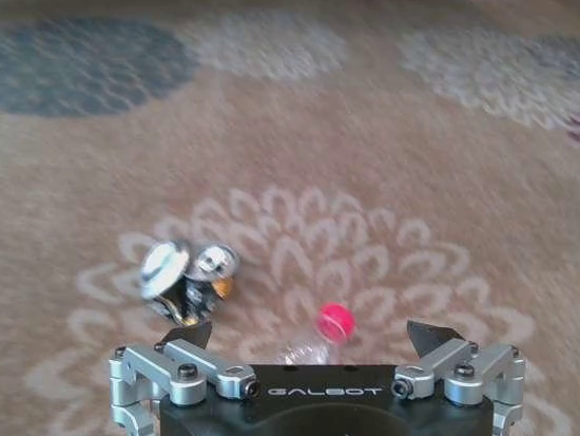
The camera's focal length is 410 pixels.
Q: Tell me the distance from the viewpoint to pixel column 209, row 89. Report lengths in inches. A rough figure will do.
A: 27 in
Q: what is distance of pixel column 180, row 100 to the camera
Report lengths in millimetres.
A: 645 mm
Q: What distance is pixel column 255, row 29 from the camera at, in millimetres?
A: 872 mm
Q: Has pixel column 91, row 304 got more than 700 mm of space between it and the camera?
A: No
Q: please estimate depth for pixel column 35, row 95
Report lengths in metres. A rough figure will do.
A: 0.61 m
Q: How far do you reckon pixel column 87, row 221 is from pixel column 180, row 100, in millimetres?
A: 274 mm
